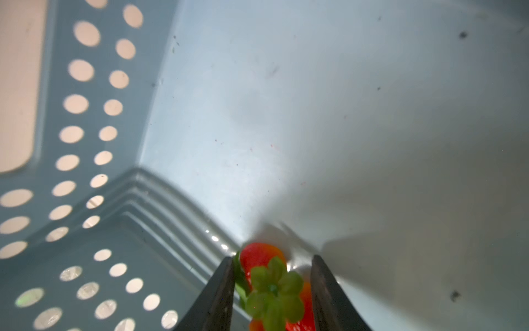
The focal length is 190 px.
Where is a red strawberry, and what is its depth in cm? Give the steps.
Pixel: (258, 253)
Endpoints: (244, 271), (276, 247)
Size in the image = √((276 − 244)² + (271 − 247)²) = 40 px
Real size ≈ 2.0 cm
Distance = focal length × real size / size in the image = 190 × 2.0 / 40 = 9.5 cm
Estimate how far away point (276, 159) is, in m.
0.10
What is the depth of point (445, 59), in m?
0.07
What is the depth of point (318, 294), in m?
0.08
